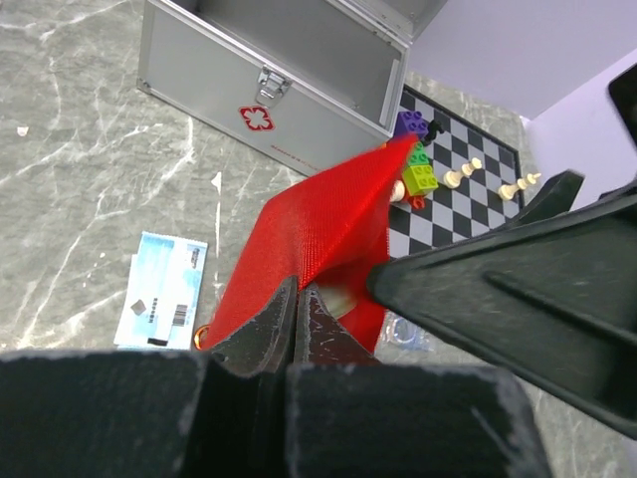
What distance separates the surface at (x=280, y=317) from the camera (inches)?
about 4.0 inches

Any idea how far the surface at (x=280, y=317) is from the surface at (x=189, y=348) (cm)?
about 26.9 centimetres

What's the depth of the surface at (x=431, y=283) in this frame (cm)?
about 12.1 centimetres

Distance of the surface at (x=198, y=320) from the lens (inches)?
about 14.0 inches

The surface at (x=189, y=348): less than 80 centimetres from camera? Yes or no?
yes

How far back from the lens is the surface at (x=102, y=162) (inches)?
about 14.5 inches

